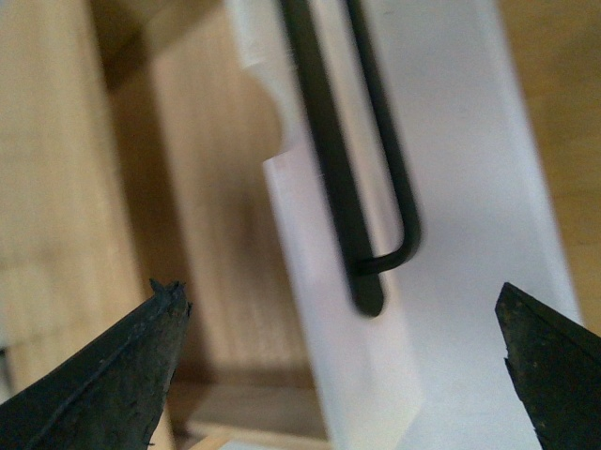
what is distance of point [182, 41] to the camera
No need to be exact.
roughly 34 centimeters
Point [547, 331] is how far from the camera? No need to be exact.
roughly 8 centimeters
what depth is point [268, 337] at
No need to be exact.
roughly 29 centimeters
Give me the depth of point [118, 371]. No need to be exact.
roughly 7 centimeters
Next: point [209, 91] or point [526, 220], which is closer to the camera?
point [526, 220]
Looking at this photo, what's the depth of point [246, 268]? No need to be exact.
roughly 30 centimeters
